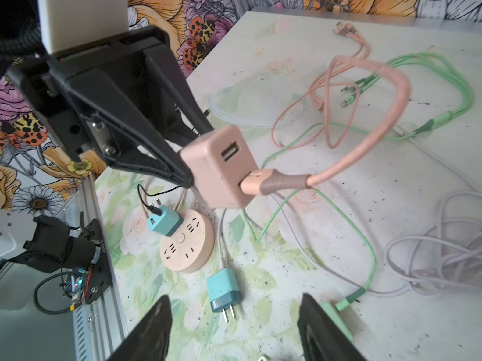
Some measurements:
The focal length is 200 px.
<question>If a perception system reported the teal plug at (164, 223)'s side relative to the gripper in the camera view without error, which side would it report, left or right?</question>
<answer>left</answer>
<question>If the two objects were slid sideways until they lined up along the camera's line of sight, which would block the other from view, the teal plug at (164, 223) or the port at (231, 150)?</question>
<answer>the port</answer>
